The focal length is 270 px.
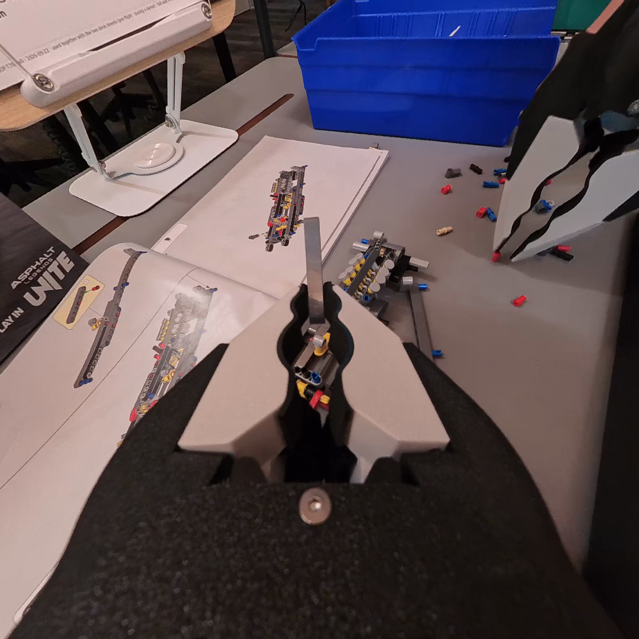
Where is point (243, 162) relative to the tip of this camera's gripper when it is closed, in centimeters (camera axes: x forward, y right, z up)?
(22.4, -10.7, 20.6)

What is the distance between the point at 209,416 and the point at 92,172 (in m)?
0.527

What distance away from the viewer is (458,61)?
28.3 cm

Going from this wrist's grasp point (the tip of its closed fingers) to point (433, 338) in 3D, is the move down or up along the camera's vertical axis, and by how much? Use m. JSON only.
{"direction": "down", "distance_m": 0.030}

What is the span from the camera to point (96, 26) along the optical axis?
246mm

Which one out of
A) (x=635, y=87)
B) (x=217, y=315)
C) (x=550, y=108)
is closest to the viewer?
(x=635, y=87)

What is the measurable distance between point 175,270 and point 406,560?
0.890 feet

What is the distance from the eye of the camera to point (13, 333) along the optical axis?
24.7 cm

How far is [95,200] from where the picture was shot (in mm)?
367

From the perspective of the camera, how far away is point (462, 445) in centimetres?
6.4

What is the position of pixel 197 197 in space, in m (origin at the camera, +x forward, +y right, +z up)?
(0.351, -0.159, 0.160)

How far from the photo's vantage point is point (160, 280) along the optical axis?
0.815ft

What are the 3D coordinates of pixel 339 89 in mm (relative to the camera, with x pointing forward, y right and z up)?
(350, 26, 300)

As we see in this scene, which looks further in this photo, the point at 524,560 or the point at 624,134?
the point at 624,134

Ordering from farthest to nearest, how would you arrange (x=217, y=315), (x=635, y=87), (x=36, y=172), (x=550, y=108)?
(x=36, y=172), (x=217, y=315), (x=550, y=108), (x=635, y=87)

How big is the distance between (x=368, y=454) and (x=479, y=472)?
0.025 metres

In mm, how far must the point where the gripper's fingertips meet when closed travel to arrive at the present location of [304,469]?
115

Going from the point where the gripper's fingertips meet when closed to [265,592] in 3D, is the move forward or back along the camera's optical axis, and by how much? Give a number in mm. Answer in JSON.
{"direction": "back", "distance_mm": 113}

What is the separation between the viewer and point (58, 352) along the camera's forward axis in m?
0.235

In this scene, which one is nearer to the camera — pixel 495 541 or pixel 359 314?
pixel 495 541

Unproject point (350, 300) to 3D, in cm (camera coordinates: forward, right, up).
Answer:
(11.9, 1.4, 0.8)

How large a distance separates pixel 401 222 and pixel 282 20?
4566 mm

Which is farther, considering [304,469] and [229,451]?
[304,469]

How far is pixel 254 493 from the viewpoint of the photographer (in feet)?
0.168

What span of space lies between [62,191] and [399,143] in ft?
1.614

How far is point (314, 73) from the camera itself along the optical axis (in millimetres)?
345

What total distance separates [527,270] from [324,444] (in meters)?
0.229
